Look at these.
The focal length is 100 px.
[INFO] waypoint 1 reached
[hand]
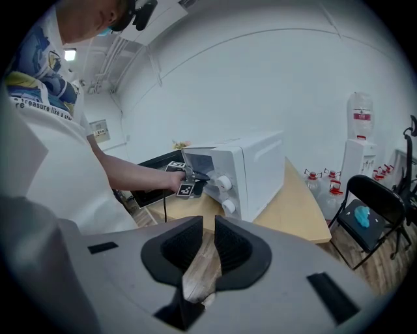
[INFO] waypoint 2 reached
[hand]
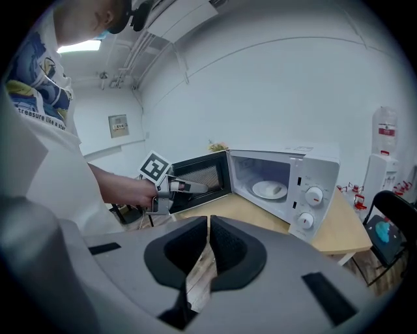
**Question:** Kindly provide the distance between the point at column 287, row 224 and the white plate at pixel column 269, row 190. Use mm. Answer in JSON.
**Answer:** {"value_mm": 152}

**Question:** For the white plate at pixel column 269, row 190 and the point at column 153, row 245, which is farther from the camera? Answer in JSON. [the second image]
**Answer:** {"value": "white plate at pixel column 269, row 190"}

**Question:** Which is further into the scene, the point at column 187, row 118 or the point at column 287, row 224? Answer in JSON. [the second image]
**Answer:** {"value": "point at column 187, row 118"}

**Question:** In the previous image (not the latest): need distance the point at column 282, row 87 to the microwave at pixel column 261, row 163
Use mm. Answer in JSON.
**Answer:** {"value_mm": 1061}

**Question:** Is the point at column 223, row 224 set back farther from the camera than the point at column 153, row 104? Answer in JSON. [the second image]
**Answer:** {"value": false}

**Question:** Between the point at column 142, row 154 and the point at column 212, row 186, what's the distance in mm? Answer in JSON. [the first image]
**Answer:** {"value_mm": 2218}

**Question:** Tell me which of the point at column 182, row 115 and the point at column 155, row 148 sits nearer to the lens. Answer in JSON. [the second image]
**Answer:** {"value": "point at column 182, row 115"}

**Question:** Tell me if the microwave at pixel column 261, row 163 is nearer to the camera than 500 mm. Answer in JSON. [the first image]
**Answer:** {"value": true}

